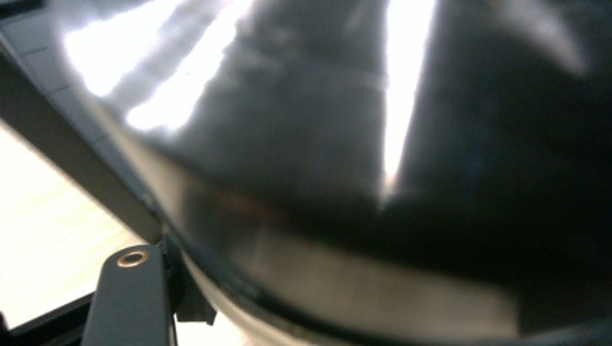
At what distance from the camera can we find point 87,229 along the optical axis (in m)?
0.155
